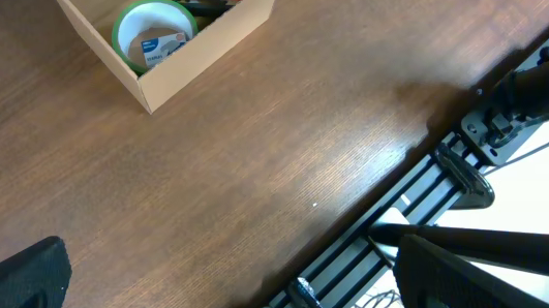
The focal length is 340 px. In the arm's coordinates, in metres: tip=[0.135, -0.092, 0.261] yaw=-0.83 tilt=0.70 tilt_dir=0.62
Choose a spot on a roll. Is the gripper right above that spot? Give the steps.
Roll: at (154, 32)
Going straight down, the gripper lands at: (206, 225)
Error right in the image ≈ -0.068 m
Error up in the image ≈ 0.217 m
Image right, in the arm's axes = (cos(yaw), sin(yaw)) = (cos(-0.83), sin(-0.83)) = (0.675, -0.738)
Image up, in the arm's axes = (-sin(yaw), cos(yaw)) = (0.738, 0.675)
Move = error right * image right + error up * image up = -0.068 * (0.675, -0.738) + 0.217 * (0.738, 0.675) = (0.114, 0.197) m
Goal = tip + move = (0.135, -0.092) + (0.114, 0.197) = (0.249, 0.105) m
Distance to move = sqrt(0.114^2 + 0.197^2) = 0.228 m
Lined up (within 0.02 m)? 0.228 >= 0.02, so no
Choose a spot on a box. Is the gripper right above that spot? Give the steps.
Box: at (205, 51)
Going straight down, the gripper lands at: (206, 225)
Error right in the image ≈ -0.009 m
Error up in the image ≈ 0.174 m
Image right, in the arm's axes = (cos(yaw), sin(yaw)) = (cos(-0.83), sin(-0.83)) = (0.675, -0.738)
Image up, in the arm's axes = (-sin(yaw), cos(yaw)) = (0.738, 0.675)
Move = error right * image right + error up * image up = -0.009 * (0.675, -0.738) + 0.174 * (0.738, 0.675) = (0.122, 0.124) m
Goal = tip + move = (0.135, -0.092) + (0.122, 0.124) = (0.257, 0.032) m
Distance to move = sqrt(0.122^2 + 0.124^2) = 0.174 m
Lined up (within 0.02 m)? 0.174 >= 0.02, so no
